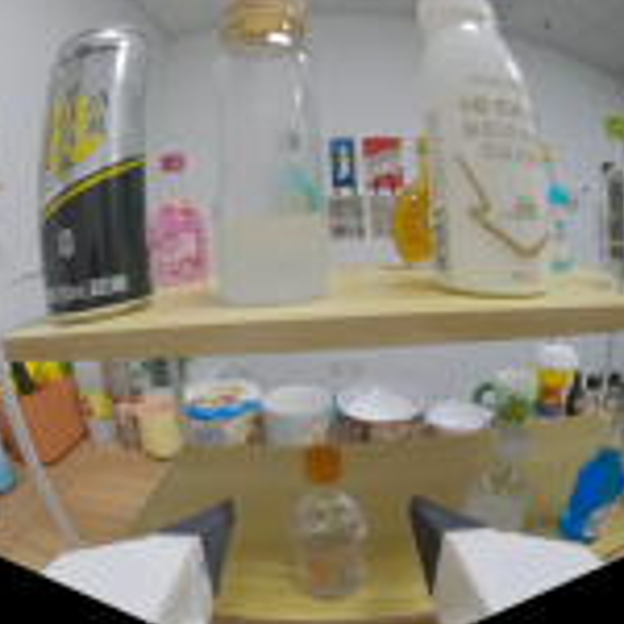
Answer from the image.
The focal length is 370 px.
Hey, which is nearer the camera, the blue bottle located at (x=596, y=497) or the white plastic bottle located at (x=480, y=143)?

white plastic bottle

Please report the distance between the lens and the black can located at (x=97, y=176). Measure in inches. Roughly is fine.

5

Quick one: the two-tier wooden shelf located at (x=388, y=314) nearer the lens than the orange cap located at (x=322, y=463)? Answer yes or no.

yes

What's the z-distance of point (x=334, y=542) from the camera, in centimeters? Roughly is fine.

15

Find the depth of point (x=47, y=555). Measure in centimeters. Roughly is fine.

30

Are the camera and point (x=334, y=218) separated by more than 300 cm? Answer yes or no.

no

